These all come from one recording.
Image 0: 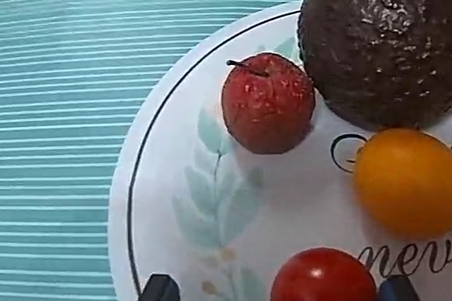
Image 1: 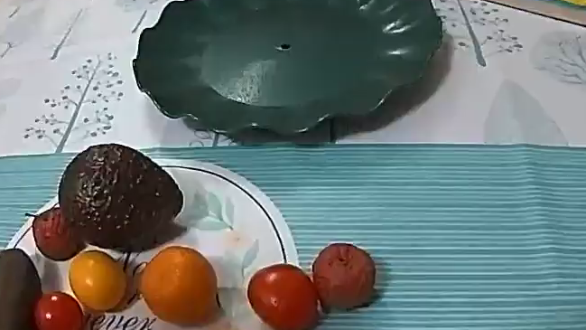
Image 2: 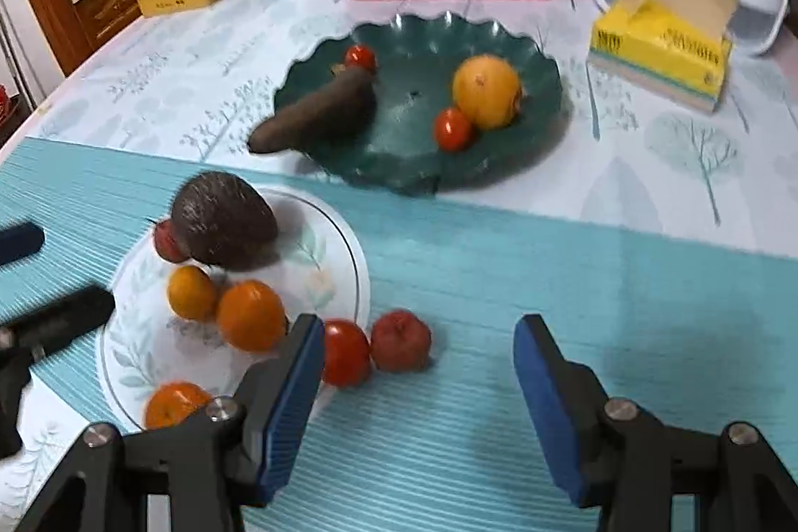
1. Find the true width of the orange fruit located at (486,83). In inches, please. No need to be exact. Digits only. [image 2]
2
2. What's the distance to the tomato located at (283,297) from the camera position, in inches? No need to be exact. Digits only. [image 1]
10
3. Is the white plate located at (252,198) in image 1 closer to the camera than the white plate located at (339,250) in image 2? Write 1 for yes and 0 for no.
0
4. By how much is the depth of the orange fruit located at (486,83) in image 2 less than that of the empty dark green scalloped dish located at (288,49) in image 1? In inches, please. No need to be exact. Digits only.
5
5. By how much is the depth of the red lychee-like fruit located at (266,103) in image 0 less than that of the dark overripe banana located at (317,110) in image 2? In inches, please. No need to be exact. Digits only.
6
